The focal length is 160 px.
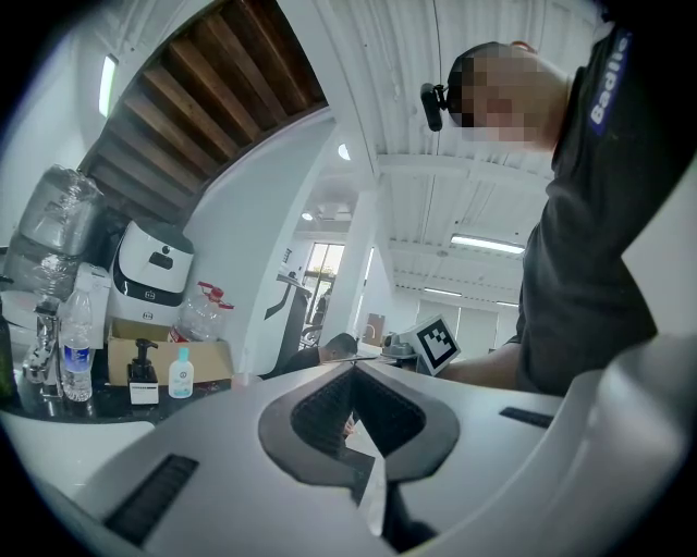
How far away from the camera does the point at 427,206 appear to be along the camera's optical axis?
211.8cm

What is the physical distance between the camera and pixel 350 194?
2.522m

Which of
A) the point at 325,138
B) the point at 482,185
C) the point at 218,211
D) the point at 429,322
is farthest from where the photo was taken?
the point at 482,185

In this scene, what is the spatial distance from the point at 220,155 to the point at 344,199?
6.435 ft

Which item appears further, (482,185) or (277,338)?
(482,185)

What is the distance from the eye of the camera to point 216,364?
0.604 meters

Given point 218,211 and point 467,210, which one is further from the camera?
point 467,210

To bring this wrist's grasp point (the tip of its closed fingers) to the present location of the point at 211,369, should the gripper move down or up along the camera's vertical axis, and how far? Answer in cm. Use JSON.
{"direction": "down", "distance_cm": 36.7}

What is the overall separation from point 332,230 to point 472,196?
2635mm

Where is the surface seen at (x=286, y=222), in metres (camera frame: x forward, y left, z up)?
(0.884, 0.359, 0.324)

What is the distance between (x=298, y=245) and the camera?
4.160 m

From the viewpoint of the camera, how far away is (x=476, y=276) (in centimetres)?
330.1

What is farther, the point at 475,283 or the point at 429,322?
the point at 475,283

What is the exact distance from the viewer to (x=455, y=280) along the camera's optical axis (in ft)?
11.916

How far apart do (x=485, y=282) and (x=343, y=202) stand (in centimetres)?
375.7

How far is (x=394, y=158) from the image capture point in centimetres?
152.5

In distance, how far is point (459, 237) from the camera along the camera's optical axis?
2022 millimetres

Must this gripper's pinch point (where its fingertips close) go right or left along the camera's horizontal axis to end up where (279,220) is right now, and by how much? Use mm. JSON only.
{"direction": "left", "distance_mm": 418}

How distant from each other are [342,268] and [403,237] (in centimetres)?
199.5

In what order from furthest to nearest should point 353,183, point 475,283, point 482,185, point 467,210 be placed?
point 475,283
point 353,183
point 467,210
point 482,185

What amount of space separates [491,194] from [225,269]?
2.760 meters

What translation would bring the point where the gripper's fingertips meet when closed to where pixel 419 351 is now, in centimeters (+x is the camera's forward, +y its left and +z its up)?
(8.0, -8.1, -4.0)

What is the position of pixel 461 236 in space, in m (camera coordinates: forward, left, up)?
(2.000, -1.552, 0.589)

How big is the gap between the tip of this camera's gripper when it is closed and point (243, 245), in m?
1.098

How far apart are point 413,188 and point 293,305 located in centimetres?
200.5

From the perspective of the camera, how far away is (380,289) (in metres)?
4.215

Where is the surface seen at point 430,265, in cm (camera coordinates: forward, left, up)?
(353.9, -185.5, 29.4)
